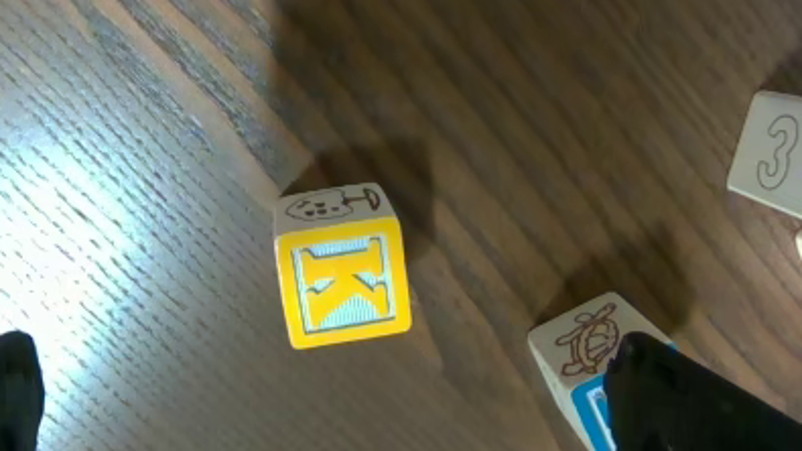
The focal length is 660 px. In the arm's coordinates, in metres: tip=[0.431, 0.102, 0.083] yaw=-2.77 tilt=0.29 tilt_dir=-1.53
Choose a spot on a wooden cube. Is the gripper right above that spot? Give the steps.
Wooden cube: at (340, 246)
Where the gripper would land: (290, 238)
Offset right in the image ~ 0.012 m
Offset up in the image ~ -0.002 m
Image right, in the arm's axes = (cos(yaw), sin(yaw)) = (cos(-2.77), sin(-2.77)) = (-0.932, -0.363)
Image up, in the arm's axes = (-sin(yaw), cos(yaw)) = (0.363, -0.932)
Move = offset right * image right + offset up * image up = 0.012 * (-0.932, -0.363) + (-0.002) * (0.363, -0.932) = (-0.012, -0.002) m
Goal = tip + move = (0.431, 0.102) + (-0.012, -0.002) = (0.419, 0.100) m
Length of the move = sqrt((-0.012)**2 + (-0.002)**2) = 0.012 m
Lined up (within 0.02 m)? 0.012 < 0.02, so yes
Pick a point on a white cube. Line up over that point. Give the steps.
White cube: at (573, 342)
Where the gripper would land: (290, 238)
Offset right in the image ~ 0.080 m
Offset up in the image ~ -0.038 m
Image right, in the arm's axes = (cos(yaw), sin(yaw)) = (cos(-2.77), sin(-2.77)) = (-0.932, -0.363)
Image up, in the arm's axes = (-sin(yaw), cos(yaw)) = (0.363, -0.932)
Move = offset right * image right + offset up * image up = 0.080 * (-0.932, -0.363) + (-0.038) * (0.363, -0.932) = (-0.088, 0.006) m
Goal = tip + move = (0.431, 0.102) + (-0.088, 0.006) = (0.343, 0.108) m
Length of the move = sqrt((-0.088)**2 + 0.006**2) = 0.088 m
Lined up before moving (within 0.02 m)? 0.088 >= 0.02, so no
